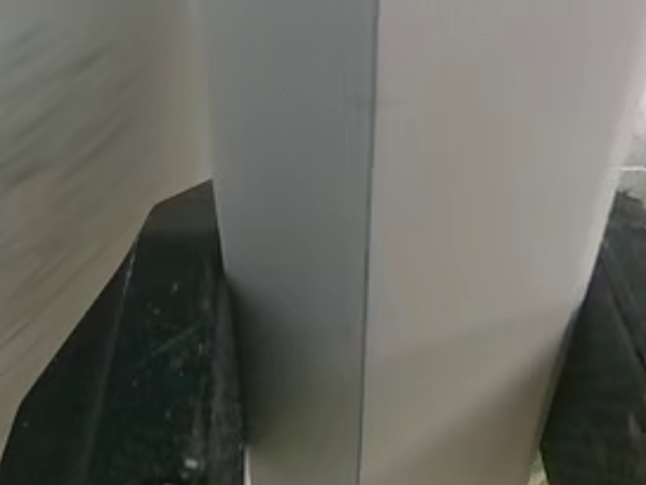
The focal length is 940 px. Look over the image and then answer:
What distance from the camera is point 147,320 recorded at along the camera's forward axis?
0.226ft

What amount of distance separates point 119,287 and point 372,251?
0.020 meters

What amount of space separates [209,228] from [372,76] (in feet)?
0.082

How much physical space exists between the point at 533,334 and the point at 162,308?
2.8 cm

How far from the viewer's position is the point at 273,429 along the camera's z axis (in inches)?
3.28

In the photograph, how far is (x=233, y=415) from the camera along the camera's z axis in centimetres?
7.4

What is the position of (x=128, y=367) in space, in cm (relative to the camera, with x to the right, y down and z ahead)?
(-1.4, 0.9, 6.6)

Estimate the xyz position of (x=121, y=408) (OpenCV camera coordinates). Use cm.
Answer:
(-1.4, 1.1, 6.4)

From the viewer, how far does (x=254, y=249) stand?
0.068 m

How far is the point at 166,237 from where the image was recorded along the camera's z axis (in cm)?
7.6

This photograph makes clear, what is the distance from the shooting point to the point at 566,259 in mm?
68

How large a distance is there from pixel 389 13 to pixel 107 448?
0.034 meters

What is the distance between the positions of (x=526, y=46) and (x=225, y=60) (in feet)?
0.062

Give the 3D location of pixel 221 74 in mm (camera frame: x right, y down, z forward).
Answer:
(-7, -11, 59)

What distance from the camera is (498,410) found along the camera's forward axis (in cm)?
7.8

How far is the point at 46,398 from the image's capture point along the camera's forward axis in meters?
0.066

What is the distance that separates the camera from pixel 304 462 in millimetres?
85
